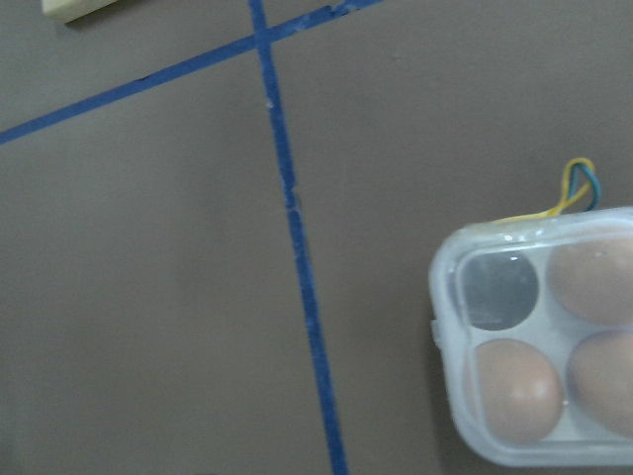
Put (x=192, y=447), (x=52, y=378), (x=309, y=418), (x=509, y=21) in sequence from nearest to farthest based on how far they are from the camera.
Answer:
(x=509, y=21) < (x=309, y=418) < (x=192, y=447) < (x=52, y=378)

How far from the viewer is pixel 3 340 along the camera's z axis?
0.37 meters

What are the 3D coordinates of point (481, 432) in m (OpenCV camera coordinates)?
(0.073, 0.088, 0.204)

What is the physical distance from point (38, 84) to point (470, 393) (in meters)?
0.39

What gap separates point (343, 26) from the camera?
28.9cm

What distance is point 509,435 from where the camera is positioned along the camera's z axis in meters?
0.20

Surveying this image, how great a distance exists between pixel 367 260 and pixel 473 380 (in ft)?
0.30

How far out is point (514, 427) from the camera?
7.76 inches

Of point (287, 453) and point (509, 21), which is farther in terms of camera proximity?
point (287, 453)

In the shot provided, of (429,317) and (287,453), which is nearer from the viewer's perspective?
(429,317)

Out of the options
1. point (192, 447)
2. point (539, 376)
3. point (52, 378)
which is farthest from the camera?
point (52, 378)

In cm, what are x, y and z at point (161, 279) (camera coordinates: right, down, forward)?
(-11.0, 3.1, 32.3)

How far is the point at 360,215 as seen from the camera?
0.915 ft

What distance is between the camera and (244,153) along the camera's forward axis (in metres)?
0.31

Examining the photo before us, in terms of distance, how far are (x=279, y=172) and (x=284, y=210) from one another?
2.5 centimetres

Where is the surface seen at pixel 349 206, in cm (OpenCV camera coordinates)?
(2.0, -1.8, 28.1)

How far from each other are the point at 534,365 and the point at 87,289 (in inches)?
12.00

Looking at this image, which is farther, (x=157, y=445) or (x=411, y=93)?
(x=157, y=445)

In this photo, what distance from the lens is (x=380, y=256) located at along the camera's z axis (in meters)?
0.27

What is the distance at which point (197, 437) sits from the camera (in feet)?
1.01

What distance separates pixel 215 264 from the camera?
31.0 cm

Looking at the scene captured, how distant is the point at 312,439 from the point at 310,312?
7.8 cm

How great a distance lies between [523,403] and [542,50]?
7.29 inches
